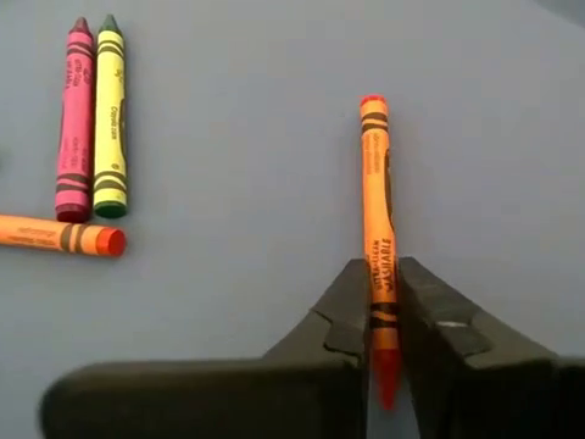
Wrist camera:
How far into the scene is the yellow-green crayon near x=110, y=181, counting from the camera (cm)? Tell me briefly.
In camera coordinates, the yellow-green crayon near x=110, y=181 has a depth of 11.7 cm.
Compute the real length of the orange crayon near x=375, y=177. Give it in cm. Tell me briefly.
A ruler laid along the orange crayon near x=375, y=177 would read about 8.8 cm.
